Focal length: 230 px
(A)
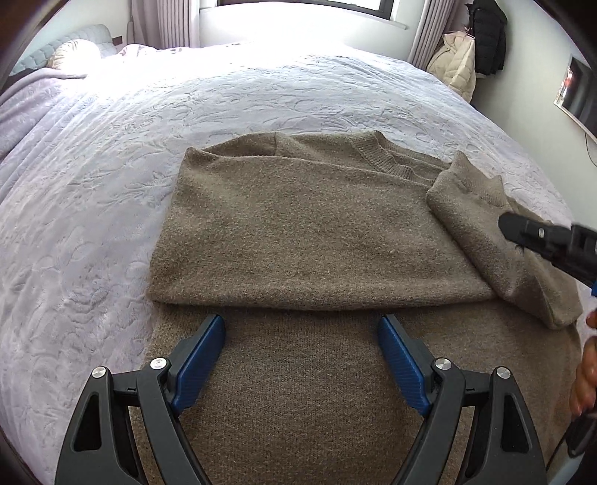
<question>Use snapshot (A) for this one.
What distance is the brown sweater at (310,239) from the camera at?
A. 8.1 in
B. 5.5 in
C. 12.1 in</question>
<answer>B</answer>
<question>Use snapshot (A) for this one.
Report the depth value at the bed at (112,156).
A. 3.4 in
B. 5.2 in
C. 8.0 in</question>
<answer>C</answer>
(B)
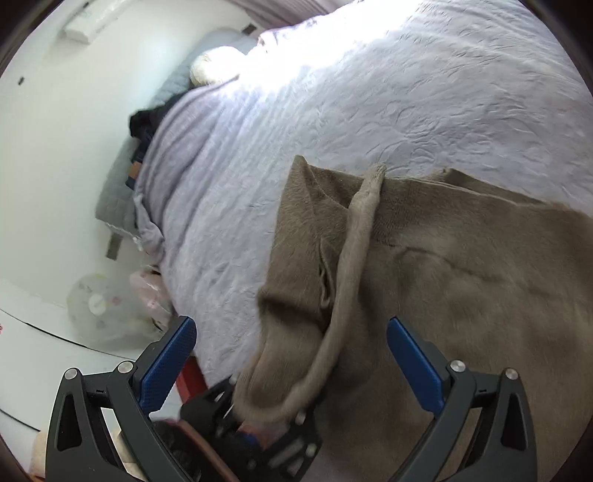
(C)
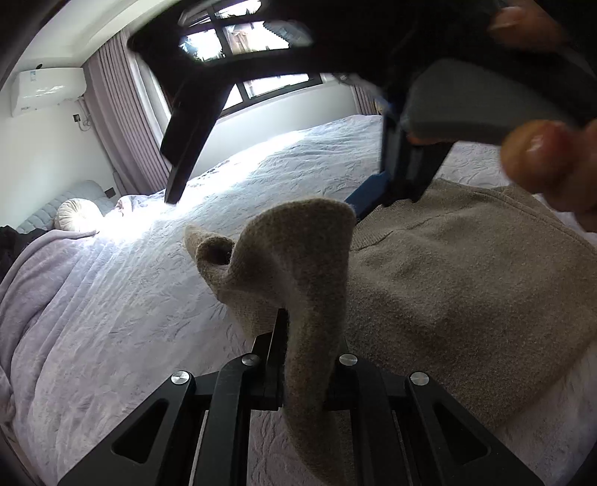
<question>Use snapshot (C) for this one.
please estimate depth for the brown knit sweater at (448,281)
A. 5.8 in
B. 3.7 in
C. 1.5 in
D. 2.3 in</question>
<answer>A</answer>
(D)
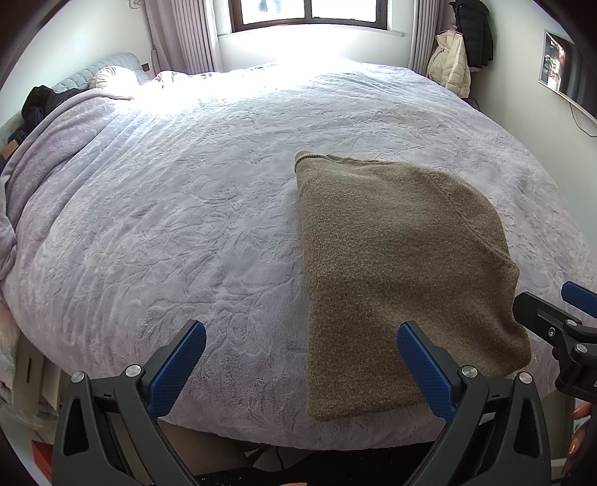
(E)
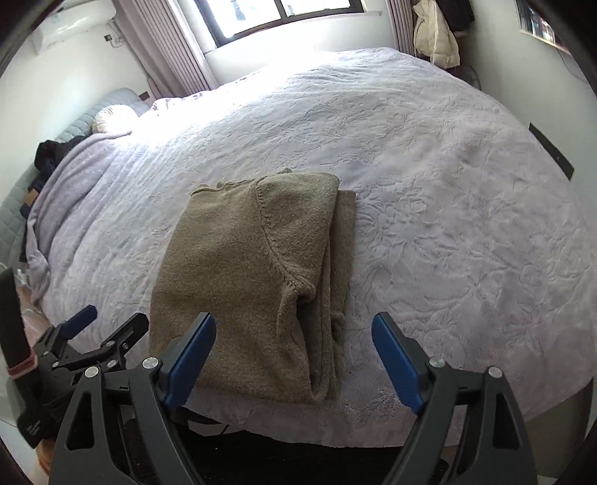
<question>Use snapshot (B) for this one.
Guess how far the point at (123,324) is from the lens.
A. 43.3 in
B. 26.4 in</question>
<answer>A</answer>
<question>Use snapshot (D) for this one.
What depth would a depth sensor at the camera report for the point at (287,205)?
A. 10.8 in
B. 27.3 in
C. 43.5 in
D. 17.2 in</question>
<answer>A</answer>
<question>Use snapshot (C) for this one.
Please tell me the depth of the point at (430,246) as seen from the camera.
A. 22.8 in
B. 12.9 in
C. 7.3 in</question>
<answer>C</answer>
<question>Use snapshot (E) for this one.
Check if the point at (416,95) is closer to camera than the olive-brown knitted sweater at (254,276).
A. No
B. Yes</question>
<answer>A</answer>
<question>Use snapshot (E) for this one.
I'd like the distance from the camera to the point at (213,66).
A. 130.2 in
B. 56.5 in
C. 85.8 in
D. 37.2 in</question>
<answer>B</answer>
